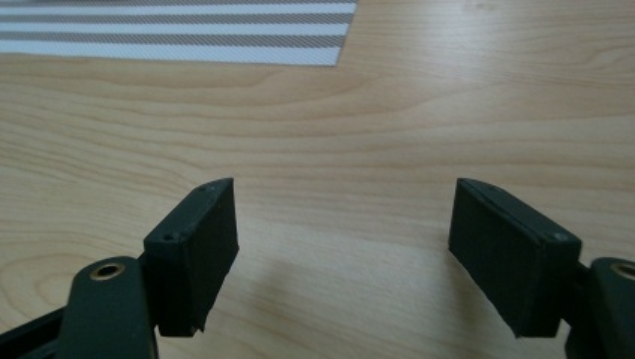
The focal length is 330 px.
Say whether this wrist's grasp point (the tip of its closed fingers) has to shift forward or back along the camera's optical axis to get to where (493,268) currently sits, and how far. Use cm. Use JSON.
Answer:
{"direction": "back", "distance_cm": 3.7}

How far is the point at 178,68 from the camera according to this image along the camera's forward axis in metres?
0.19

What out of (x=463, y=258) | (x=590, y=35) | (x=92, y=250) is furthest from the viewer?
(x=590, y=35)

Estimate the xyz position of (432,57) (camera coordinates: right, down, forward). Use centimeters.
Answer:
(5.7, -6.1, 16.2)

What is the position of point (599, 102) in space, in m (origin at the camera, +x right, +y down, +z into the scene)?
(0.115, -0.031, 0.131)

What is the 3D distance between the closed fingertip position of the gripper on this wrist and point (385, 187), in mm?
23

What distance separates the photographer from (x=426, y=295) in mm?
103

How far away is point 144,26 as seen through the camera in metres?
0.23

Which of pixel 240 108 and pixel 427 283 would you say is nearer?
pixel 427 283

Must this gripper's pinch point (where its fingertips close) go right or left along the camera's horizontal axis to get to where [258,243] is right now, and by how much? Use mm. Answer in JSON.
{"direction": "left", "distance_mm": 31}

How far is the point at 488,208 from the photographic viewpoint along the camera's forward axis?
0.248 feet

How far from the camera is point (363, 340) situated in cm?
9.9

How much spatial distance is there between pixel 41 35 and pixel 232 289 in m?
0.27

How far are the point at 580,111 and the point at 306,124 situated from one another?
113 mm

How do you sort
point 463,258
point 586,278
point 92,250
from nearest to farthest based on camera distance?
point 586,278
point 463,258
point 92,250

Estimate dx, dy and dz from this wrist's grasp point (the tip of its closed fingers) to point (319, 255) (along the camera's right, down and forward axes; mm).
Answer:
(-8, 20, 3)

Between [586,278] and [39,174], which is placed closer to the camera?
[586,278]

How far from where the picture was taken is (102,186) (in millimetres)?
150

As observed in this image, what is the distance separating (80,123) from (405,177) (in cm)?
17.5

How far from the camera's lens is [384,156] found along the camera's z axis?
13.4 cm

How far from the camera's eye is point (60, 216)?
0.14 m

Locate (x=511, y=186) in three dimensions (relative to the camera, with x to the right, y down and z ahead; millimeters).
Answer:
(71, 3, 118)

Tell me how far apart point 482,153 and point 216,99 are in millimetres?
130

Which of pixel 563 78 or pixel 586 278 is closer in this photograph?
pixel 586 278

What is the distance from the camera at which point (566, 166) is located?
118 mm

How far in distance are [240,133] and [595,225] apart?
0.14m

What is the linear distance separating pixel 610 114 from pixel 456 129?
0.192 feet
